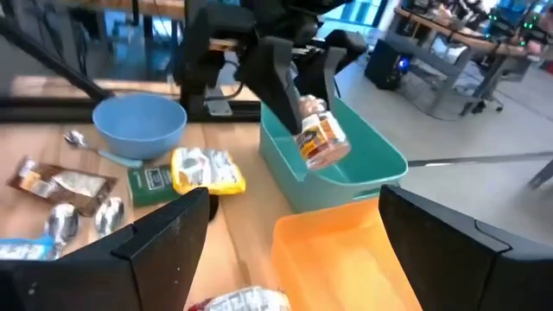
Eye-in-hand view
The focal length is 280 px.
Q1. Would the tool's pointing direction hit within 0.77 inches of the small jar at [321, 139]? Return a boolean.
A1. false

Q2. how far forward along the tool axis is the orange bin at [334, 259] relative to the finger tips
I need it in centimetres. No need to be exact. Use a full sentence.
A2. To be level with the orange bin at [334, 259], the gripper must still advance 25 centimetres.

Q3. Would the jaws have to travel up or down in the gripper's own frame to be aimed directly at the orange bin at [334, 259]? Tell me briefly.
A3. Move down.

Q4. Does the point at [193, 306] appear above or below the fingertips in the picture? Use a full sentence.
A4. In the picture, the point at [193, 306] is below the fingertips.

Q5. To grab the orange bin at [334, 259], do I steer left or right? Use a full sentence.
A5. For alignment with the orange bin at [334, 259], the direction of travel is right.

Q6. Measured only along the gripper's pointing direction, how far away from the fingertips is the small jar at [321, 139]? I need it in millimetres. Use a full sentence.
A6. Ignoring sideways offset, the small jar at [321, 139] is ahead of the fingertips along the tool axis by 129 millimetres.

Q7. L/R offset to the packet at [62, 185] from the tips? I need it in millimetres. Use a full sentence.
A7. The arm's lateral step to align the jaws with the packet at [62, 185] is 324 millimetres to the left.

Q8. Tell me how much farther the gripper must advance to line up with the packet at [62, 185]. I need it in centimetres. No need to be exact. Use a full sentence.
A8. The remaining forward travel before the fingers are even with the packet at [62, 185] is 27 centimetres.

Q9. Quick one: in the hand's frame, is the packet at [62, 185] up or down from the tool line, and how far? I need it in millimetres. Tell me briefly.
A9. It's 132 millimetres down in the gripper's frame.

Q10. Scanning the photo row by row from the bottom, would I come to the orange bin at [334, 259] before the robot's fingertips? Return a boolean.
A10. True.

